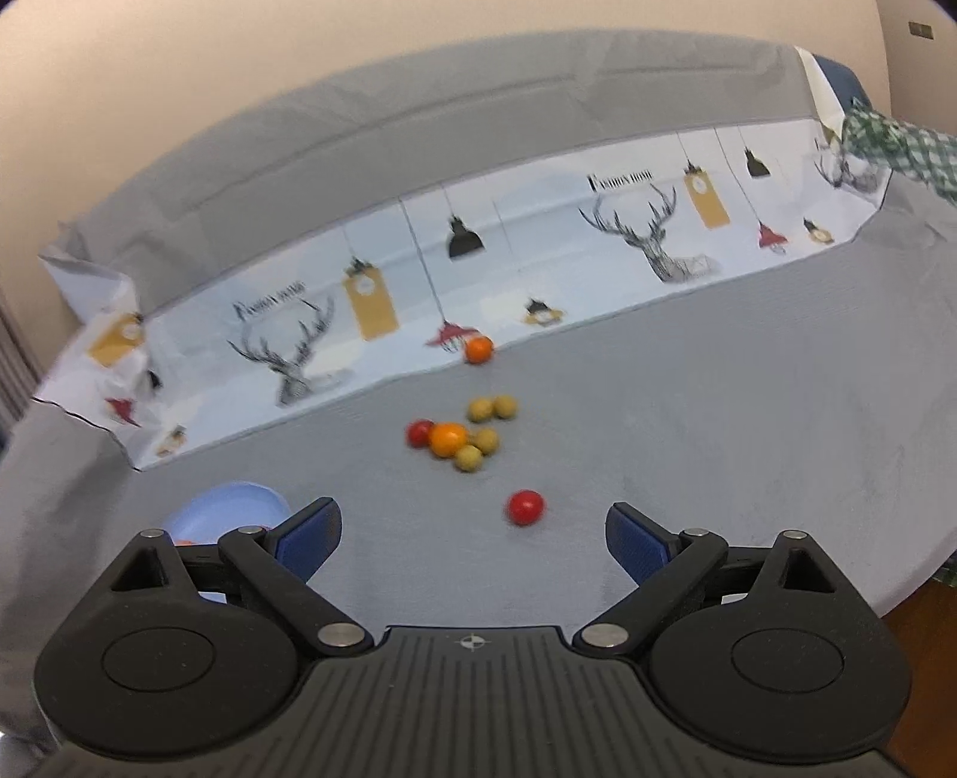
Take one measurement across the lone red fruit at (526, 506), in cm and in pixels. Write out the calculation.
Physical size ≈ 3.2 cm
Edges: (508, 514), (543, 500)
Size in pixels = √((543 - 508)² + (514 - 500)²) = 38 px
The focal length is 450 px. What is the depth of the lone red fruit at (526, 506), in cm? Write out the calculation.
Distance = focal length × physical size / size in pixels = 450 × 3.2 / 38 = 37.9 cm
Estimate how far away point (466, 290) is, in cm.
67.9
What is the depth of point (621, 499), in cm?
36.6
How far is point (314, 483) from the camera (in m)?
0.468
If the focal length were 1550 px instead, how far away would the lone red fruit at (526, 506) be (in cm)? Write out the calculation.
Distance = focal length × physical size / size in pixels = 1550 × 3.2 / 38 = 130.5 cm
